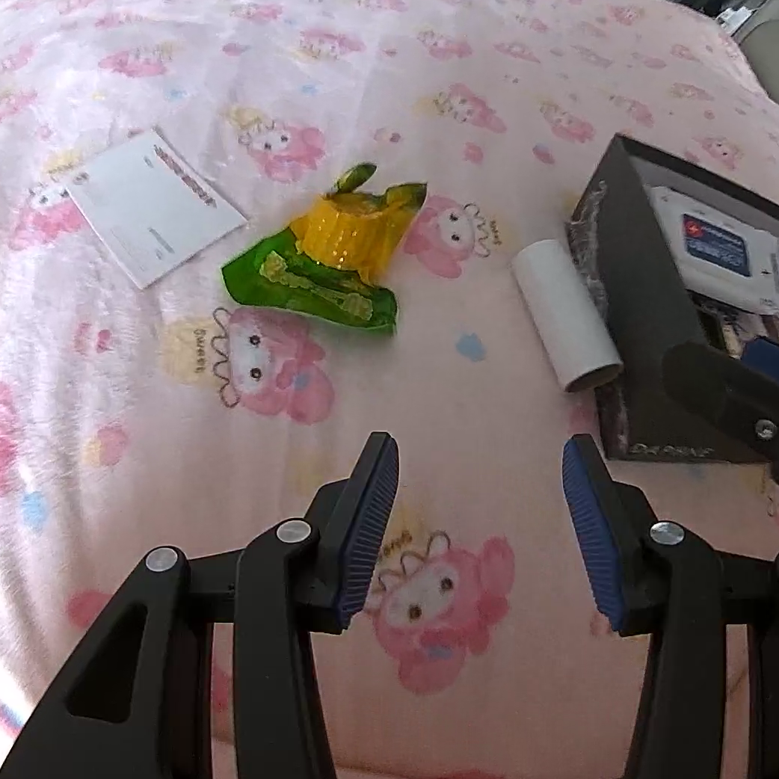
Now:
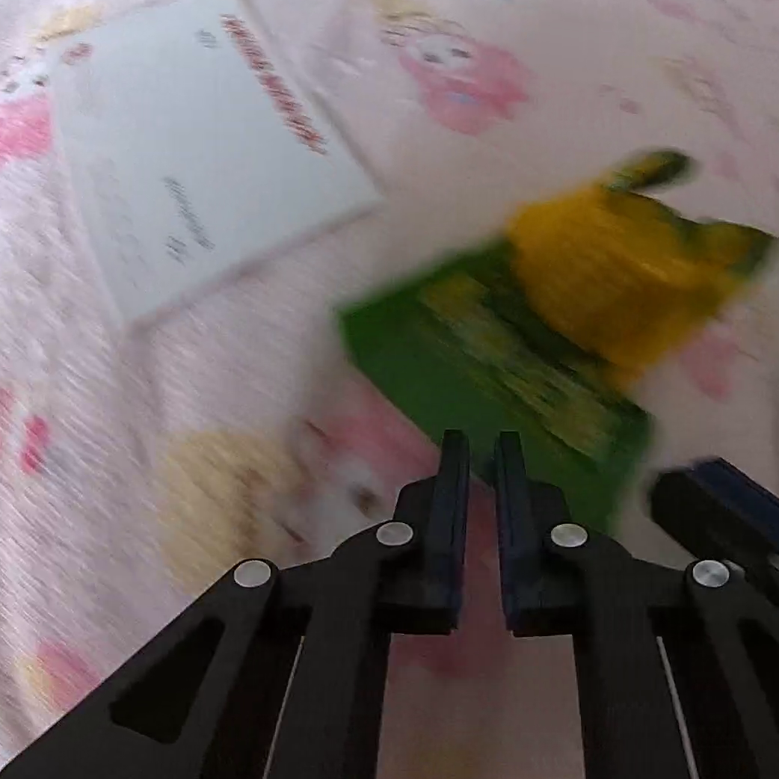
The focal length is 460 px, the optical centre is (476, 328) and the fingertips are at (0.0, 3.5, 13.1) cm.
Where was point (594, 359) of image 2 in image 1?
[355, 275]
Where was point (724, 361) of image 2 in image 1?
[457, 259]
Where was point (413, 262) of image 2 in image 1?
[250, 246]
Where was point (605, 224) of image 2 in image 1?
[330, 211]
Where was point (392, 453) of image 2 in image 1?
[261, 318]
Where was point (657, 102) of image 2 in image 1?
[418, 128]
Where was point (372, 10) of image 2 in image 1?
[231, 126]
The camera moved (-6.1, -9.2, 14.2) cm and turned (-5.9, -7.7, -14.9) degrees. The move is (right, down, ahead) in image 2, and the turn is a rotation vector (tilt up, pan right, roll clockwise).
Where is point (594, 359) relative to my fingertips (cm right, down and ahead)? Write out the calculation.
Same point in image 1: (355, 275)
Lens distortion: small
Without the rotation = (355, 275) rotated by (5.9, 7.7, 14.9) degrees = (440, 207)
Parallax in x = 440 - 594 = -154 px
Pixels from centre = 440 - 476 = -36 px
Depth = (focal length × move right - pixels from centre × move ahead) / parallax = (460 × (-6.1) - (-36) × 14.2) / (-154) = (-2806 - (-511.2)) / (-154) = -2294.8 / (-154) = 14.9 cm
Right of the camera = (x - centre x) × depth / focal length = (594 - 476) × 14.9 / 460 = 3.8 cm
Down from the camera = (y - centre y) × depth / focal length = (359 - 328) × 14.9 / 460 = 1.0 cm
Offset = (right, down, depth) - fingertips = (3.8, 1.0, 14.9) - (0.0, 3.5, 13.1) = (3.8, -2.5, 1.8) cm
Between the fingers? no
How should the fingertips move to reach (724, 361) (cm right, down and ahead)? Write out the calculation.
Same point in image 1: (457, 259)
Lens distortion: too large to triangulate
Depth ≈ 18.6 cm
Right of the camera ≈ 11.3 cm
Down from the camera ≈ 1.5 cm
Offset = (right, down, depth) - fingertips = (11.3, 1.5, 18.6) - (0.0, 3.5, 13.1) = (11.3, -2.0, 5.5) cm
Between the fingers? no
